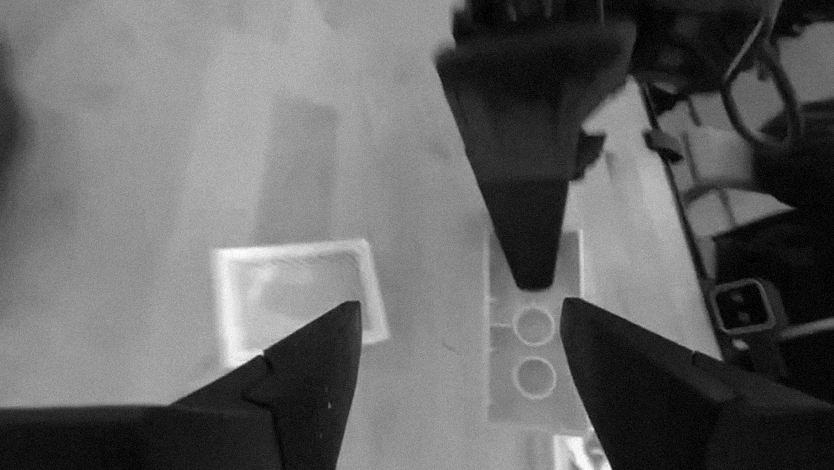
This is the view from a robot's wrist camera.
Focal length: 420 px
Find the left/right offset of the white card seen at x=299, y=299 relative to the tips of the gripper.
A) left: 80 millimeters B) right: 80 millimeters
A
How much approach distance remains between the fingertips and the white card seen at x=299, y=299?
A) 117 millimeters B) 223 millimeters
A
